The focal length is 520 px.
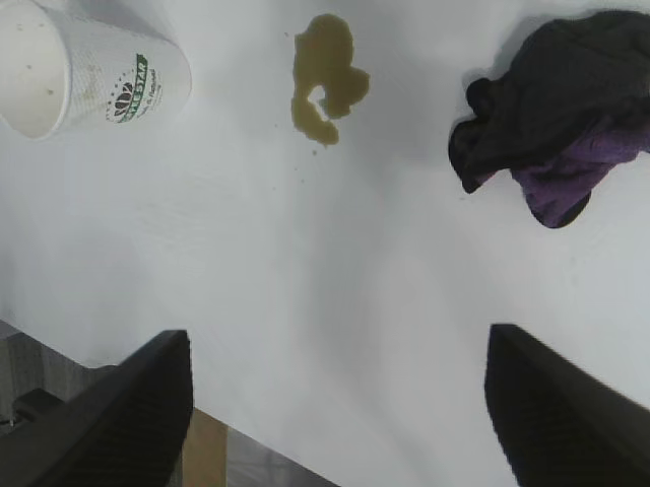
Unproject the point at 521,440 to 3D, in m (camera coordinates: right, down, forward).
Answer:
(0.038, 0.041, 0.103)

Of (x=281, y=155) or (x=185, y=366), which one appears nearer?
(x=185, y=366)

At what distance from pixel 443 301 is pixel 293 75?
0.185 metres

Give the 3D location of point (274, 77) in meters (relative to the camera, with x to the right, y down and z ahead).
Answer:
(-0.038, -0.110, 0.370)

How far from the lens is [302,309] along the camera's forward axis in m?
0.399

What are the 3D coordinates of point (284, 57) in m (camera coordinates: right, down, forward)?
(-0.030, -0.122, 0.363)

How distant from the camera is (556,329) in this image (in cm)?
31.3

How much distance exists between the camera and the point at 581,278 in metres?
0.301

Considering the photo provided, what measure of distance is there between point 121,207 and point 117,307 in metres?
0.101

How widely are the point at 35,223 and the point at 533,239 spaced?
1.572ft

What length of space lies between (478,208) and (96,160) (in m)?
0.343

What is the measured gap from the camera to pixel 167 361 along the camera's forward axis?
0.105m

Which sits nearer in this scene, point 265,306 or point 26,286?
point 265,306

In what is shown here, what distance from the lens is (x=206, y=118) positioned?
0.406 m

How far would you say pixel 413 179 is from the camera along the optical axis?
33.6 centimetres

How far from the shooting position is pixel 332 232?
373 millimetres

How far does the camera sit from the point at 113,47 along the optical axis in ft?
1.102

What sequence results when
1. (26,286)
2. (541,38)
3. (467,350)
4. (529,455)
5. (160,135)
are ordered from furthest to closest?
(26,286) → (160,135) → (467,350) → (541,38) → (529,455)

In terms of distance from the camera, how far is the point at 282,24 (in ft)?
1.175

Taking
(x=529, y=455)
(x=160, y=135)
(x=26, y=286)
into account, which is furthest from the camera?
(x=26, y=286)

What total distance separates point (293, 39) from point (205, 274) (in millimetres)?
203

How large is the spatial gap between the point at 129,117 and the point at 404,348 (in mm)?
254

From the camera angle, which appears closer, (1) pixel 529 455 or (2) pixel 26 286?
(1) pixel 529 455
